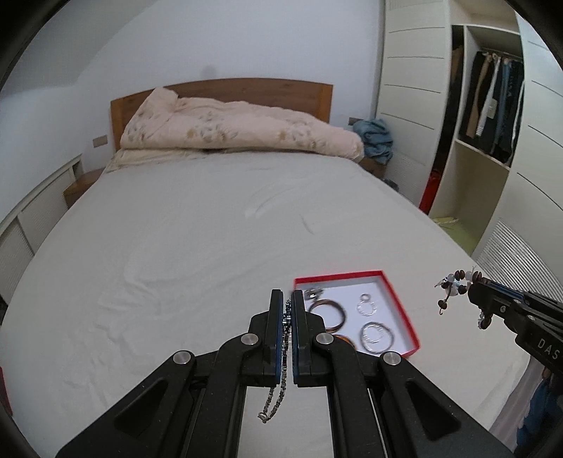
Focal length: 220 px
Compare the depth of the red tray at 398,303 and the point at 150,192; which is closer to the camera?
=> red tray at 398,303
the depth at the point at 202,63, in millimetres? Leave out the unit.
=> 1123
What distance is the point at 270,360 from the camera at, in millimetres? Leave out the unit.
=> 70
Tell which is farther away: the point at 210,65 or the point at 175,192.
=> point at 210,65
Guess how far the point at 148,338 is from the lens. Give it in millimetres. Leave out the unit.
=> 317
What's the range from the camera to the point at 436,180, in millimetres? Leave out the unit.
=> 1294
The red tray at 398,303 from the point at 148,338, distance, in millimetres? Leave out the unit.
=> 492
